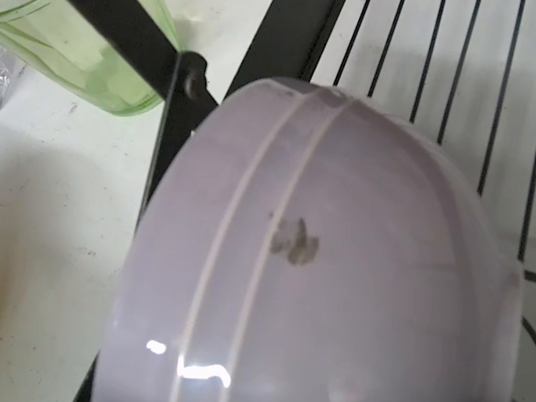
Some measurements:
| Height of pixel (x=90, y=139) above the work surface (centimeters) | 0.0 |
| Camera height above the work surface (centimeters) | 18.2 |
